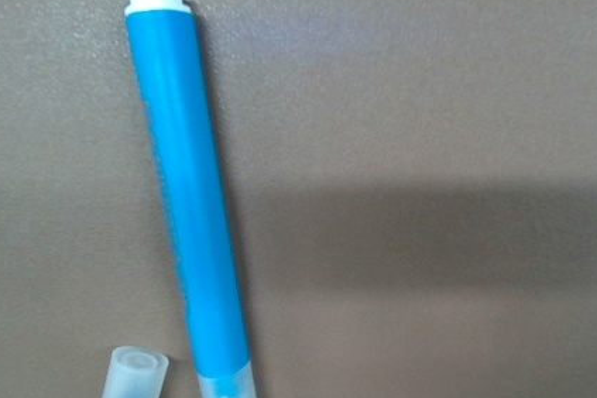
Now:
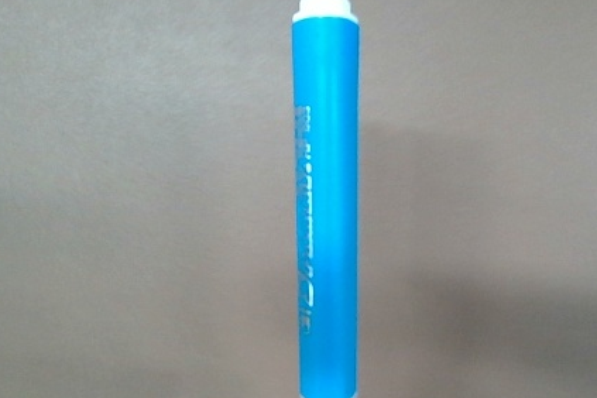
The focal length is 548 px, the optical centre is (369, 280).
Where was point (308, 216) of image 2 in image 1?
moved
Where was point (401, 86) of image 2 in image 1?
out of view
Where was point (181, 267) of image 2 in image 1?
[67, 115]
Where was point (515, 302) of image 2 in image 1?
out of view
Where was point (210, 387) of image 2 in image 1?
[160, 308]
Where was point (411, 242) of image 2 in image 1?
[444, 4]
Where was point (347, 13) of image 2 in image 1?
moved
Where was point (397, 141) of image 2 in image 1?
out of view
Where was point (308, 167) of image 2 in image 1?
moved
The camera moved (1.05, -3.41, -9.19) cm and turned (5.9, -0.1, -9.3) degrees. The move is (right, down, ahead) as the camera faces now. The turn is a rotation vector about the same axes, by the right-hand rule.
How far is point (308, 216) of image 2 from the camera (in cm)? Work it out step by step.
Same point in image 1: it moved, so can't triangulate
Depth by eye ≈ 12.4 cm
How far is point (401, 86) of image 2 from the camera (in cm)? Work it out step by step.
Same point in image 1: out of view, so can't triangulate
Depth by eye ≈ 22.1 cm
